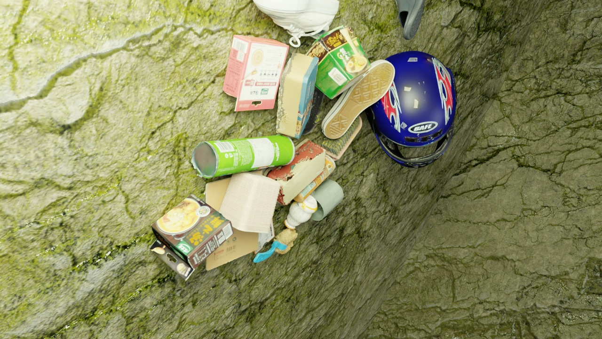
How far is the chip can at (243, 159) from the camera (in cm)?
87.4
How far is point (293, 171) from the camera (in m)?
1.027
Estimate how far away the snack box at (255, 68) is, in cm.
80.1
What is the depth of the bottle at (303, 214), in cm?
118.8
